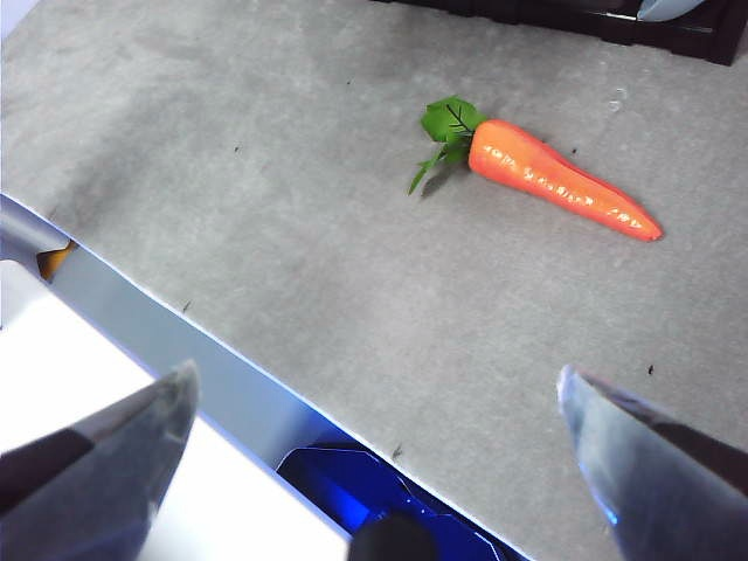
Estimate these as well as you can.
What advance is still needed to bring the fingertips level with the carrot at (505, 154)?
0.256m.
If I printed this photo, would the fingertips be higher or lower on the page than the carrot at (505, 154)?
Lower.
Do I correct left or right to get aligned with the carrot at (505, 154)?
Right.
